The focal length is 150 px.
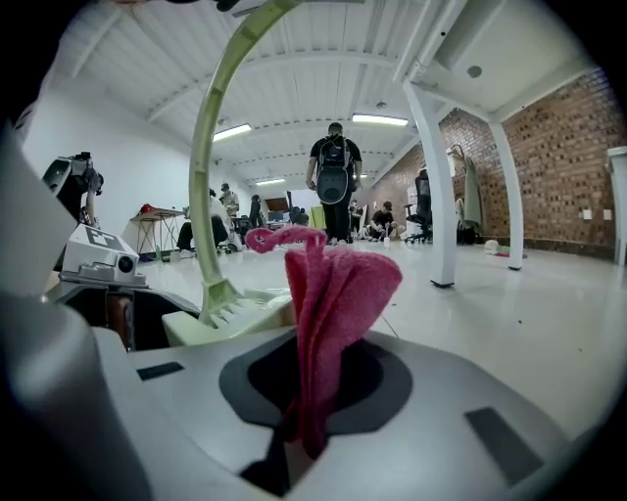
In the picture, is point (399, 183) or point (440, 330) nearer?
point (440, 330)

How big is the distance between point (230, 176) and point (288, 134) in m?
2.708

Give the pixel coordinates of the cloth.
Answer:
(334, 294)

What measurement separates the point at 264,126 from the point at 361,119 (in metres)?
2.210

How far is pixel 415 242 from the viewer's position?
219.8 centimetres

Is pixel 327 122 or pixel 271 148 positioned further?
pixel 271 148

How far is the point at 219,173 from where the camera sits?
155.84 inches

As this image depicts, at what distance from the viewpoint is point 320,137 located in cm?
340.8

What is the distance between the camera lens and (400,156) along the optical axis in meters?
3.600

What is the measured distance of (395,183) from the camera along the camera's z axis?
413.7 cm

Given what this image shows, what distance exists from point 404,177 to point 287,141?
342.5 cm

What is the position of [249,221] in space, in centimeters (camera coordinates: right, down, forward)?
(-142.2, -58.5, 288.4)

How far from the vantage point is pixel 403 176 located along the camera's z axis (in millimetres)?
3632

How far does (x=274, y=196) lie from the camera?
5.821 metres

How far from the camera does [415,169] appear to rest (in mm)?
3015

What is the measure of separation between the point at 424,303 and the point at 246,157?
17.779 feet

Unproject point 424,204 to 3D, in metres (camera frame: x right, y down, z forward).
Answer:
(1.578, -0.658, 1.842)

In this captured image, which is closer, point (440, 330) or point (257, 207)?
point (440, 330)
